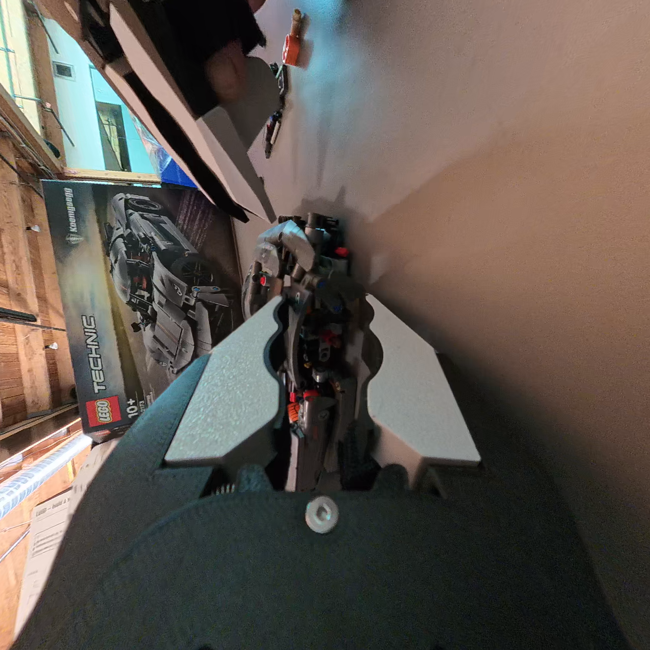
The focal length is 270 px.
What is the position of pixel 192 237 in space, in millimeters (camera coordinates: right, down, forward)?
(-234, -154, 480)

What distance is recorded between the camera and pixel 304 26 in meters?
0.17

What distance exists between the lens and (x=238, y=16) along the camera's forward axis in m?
0.12

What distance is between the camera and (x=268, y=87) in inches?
5.78

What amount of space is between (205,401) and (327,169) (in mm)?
156

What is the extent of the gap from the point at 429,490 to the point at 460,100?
4.56 inches

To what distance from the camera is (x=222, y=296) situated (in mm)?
498

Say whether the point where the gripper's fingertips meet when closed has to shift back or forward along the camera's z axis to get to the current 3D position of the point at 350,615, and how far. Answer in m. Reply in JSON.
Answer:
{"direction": "back", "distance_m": 0.113}

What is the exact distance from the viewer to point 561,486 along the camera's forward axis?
0.08 m

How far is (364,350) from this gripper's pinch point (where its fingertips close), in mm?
50

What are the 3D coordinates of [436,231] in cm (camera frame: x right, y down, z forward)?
(4.3, -3.6, 10.5)

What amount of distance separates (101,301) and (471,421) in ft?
1.72

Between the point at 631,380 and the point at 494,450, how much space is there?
3.5 cm

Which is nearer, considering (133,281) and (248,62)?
(248,62)

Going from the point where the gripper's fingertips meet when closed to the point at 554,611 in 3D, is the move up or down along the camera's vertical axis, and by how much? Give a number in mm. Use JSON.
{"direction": "down", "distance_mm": 56}

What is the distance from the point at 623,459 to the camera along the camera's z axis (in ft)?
0.22

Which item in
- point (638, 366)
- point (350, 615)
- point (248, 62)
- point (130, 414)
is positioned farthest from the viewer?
point (130, 414)

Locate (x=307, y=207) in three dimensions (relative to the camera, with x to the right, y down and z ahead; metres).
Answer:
(-0.013, -0.088, 0.206)

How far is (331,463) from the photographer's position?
0.618 feet

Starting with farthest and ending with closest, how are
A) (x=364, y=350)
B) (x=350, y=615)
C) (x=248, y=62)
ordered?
(x=248, y=62), (x=364, y=350), (x=350, y=615)

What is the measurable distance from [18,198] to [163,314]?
642.3 cm

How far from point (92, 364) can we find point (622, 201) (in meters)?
0.56

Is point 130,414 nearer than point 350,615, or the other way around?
point 350,615

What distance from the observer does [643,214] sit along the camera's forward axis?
0.189 feet

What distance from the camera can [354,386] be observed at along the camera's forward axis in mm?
173

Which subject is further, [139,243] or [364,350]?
[139,243]

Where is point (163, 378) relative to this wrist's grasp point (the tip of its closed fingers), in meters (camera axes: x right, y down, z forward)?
(-0.269, 0.105, 0.301)
